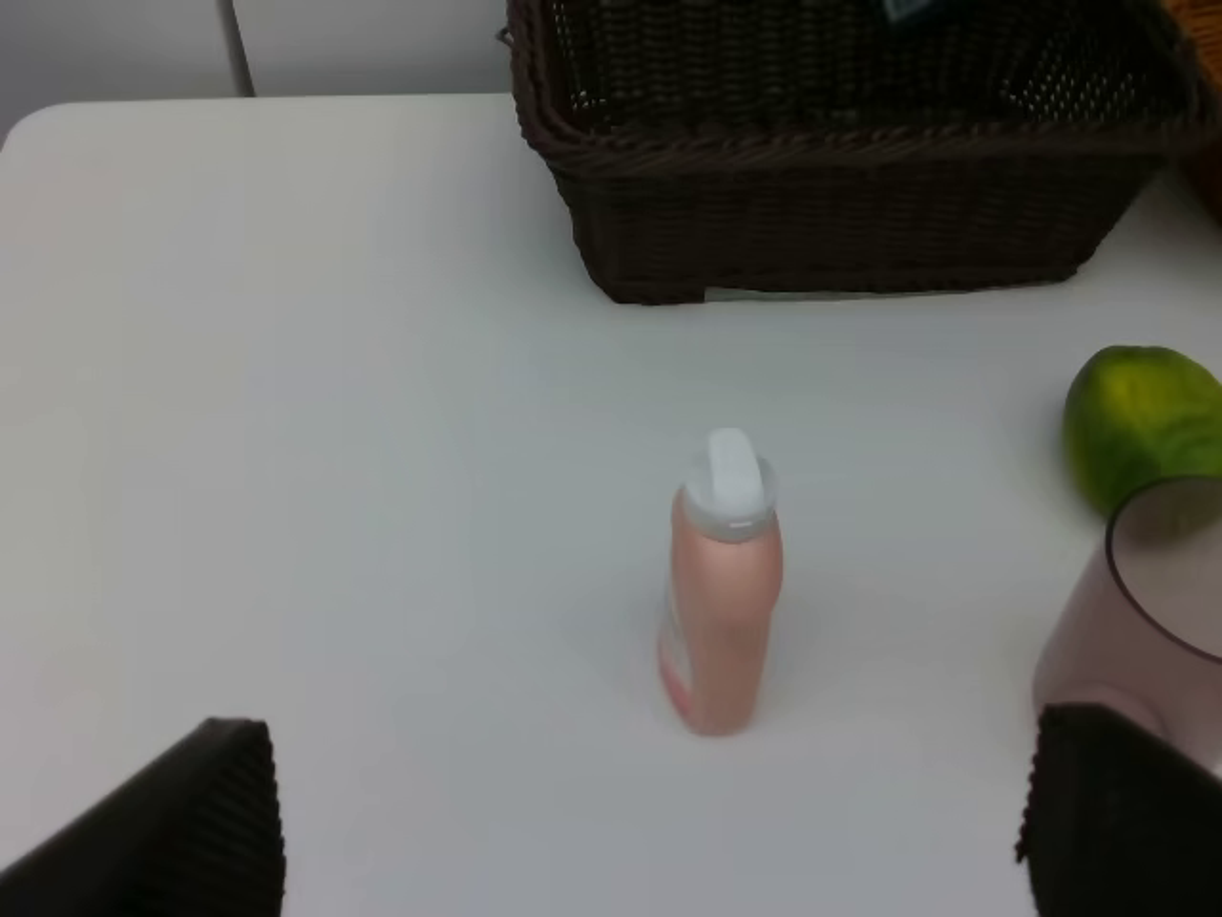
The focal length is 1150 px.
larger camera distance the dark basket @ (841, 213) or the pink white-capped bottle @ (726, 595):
dark basket
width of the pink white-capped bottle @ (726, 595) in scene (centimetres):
3.5
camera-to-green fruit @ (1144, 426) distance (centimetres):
43.3
